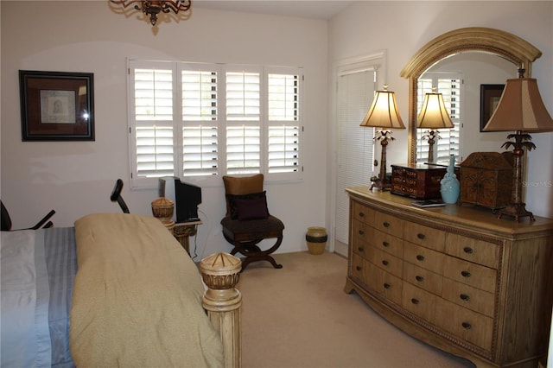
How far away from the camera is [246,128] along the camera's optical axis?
5180 millimetres

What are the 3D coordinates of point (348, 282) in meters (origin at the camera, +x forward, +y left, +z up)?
(4.10, -0.65, -0.89)

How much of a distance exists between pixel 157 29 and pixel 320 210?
2811 mm

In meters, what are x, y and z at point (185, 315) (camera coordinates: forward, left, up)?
(1.79, 0.36, -0.52)

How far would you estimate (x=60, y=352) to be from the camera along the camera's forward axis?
1.77m

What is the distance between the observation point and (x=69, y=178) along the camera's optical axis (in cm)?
463

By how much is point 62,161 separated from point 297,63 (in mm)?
2807

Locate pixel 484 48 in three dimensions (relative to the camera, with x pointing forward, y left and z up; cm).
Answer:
(320, -147, 95)

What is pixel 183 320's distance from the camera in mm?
1778

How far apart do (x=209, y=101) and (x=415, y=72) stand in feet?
7.28

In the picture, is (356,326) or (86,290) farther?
(356,326)

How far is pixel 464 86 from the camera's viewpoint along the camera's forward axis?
11.1 ft

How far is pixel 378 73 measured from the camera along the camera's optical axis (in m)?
4.48

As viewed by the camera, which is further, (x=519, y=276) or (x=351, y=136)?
(x=351, y=136)

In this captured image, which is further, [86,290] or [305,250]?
[305,250]

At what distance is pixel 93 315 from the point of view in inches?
68.0

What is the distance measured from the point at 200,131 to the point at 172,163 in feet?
1.54

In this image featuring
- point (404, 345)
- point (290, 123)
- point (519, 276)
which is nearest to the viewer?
point (519, 276)

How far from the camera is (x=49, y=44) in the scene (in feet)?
14.6

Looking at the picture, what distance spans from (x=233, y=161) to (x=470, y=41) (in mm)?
2777

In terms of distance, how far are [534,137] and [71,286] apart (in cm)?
283

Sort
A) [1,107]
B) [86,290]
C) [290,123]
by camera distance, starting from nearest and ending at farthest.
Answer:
1. [86,290]
2. [1,107]
3. [290,123]

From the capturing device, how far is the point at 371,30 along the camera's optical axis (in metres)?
4.59
